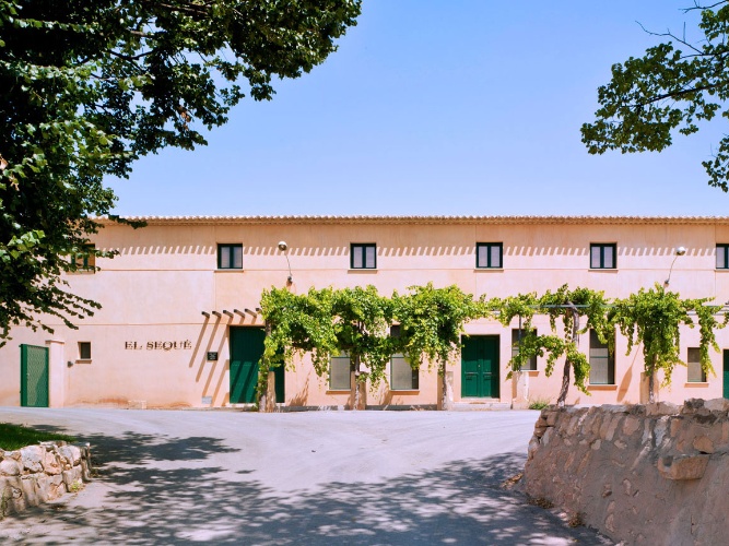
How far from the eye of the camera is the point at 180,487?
1006 centimetres

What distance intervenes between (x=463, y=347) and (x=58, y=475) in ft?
53.4

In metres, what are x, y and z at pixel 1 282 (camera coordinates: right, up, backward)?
(-3.92, -0.10, -8.92)

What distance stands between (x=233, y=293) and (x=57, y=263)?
51.5ft

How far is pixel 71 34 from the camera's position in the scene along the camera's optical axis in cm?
915

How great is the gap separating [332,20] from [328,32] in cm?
30

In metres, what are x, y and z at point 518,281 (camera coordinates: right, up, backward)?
(4.99, -0.27, -24.45)

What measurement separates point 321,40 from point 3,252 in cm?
497

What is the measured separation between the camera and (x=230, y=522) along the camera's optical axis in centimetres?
799

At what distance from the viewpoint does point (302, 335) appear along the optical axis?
74.6ft

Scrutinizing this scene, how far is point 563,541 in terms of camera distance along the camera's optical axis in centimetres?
665

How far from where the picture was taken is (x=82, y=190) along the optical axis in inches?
390

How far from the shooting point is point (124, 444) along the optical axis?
13.7 meters

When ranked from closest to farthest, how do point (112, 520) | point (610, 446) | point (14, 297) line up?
point (610, 446) < point (112, 520) < point (14, 297)

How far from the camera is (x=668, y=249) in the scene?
78.8 feet

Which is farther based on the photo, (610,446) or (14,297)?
(14,297)

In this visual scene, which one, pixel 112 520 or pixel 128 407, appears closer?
pixel 112 520

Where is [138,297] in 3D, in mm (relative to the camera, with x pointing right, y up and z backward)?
(-7130, -788, -25562)

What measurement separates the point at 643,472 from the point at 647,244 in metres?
19.4

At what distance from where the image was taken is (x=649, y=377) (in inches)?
834

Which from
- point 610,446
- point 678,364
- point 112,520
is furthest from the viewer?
point 678,364

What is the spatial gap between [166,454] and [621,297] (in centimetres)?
1620
